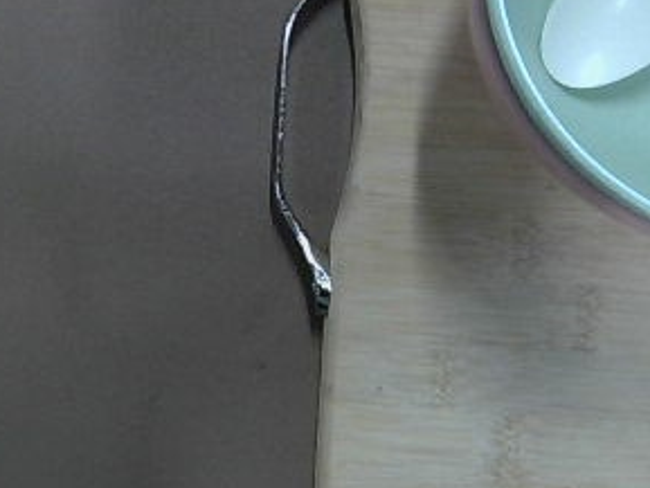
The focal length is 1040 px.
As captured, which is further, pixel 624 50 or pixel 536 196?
pixel 536 196

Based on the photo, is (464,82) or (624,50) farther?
(464,82)

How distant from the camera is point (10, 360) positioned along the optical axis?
0.304 m

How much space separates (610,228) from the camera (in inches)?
12.17

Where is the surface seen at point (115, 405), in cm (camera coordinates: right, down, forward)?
(-6.2, 4.8, 30.7)

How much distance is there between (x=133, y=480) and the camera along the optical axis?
30.7 centimetres

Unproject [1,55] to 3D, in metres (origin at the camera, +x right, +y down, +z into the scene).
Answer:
(-0.098, -0.057, 0.304)

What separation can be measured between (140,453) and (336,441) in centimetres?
5.8

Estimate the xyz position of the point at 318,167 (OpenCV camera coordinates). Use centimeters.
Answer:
(-0.2, -2.3, 31.3)

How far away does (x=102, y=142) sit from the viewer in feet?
1.006

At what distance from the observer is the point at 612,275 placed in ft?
1.015

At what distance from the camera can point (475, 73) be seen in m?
0.306

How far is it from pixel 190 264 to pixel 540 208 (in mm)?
102

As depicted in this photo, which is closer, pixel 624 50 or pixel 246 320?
pixel 624 50

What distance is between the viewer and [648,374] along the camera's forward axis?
12.21 inches

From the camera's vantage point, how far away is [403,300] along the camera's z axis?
30.3cm

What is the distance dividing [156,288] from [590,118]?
0.130 meters

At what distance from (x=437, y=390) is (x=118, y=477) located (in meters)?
0.097

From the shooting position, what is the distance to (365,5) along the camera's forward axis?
303 millimetres

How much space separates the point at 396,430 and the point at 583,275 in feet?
0.226

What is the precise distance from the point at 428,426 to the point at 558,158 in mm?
94
